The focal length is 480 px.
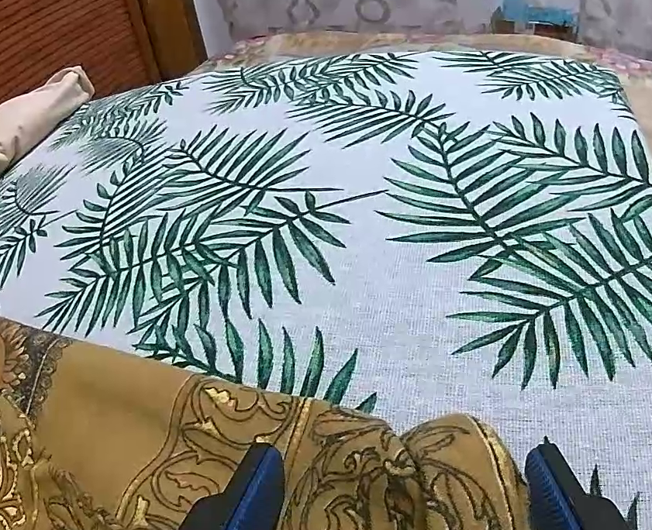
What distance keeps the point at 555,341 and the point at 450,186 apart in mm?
99

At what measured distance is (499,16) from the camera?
166.9 centimetres

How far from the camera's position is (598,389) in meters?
0.12

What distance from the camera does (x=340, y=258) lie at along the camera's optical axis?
0.20 m

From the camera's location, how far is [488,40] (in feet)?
4.05

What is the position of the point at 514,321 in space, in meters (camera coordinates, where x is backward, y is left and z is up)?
(-0.152, -0.062, -0.018)

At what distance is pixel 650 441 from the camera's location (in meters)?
0.11

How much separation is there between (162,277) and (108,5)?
4.288ft

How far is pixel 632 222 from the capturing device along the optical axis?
17.7 centimetres

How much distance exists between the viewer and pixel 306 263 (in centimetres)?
19.8

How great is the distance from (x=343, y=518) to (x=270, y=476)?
0.02m

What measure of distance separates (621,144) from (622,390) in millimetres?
163

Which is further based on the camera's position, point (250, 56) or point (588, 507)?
point (250, 56)

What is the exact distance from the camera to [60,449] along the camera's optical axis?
13.9cm

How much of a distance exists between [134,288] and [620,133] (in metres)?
0.27

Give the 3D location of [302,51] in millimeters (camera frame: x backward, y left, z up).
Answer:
(-1326, 85, 624)

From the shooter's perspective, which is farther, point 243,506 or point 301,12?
point 301,12

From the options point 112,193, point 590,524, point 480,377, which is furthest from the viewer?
point 112,193

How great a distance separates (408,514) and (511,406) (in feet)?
0.17

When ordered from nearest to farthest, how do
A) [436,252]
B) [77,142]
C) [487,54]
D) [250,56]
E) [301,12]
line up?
[436,252] < [487,54] < [77,142] < [250,56] < [301,12]

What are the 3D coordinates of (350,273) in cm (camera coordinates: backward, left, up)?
(-18.7, -0.9, -0.3)

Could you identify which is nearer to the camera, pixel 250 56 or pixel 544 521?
pixel 544 521

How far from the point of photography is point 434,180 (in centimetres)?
22.4
